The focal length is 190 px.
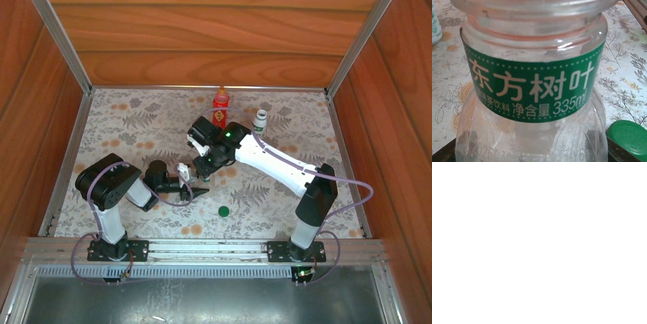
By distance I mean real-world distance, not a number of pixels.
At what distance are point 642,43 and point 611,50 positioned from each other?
0.08 m

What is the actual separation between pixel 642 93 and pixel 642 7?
0.38m

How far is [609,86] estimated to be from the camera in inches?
9.65

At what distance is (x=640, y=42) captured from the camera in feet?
1.15

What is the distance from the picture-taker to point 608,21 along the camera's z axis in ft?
1.40

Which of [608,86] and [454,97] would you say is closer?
[454,97]

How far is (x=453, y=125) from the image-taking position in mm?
180

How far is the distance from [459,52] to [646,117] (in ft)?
0.88

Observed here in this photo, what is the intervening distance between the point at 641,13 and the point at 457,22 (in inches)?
17.46

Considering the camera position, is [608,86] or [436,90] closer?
[436,90]

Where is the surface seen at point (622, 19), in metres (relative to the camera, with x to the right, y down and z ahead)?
(0.193, -0.143, 0.438)

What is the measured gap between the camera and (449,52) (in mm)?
280

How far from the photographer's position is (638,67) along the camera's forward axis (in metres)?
0.28

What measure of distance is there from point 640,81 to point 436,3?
485mm

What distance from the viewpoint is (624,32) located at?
0.38 m

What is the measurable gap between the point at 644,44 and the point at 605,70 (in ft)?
0.44

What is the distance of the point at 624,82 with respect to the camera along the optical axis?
254 mm

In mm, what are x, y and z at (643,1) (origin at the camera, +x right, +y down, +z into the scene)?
(311, -237, 559)

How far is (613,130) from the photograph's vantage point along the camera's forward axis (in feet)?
0.60

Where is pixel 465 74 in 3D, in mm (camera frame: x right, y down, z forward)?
(-99, -9, 242)
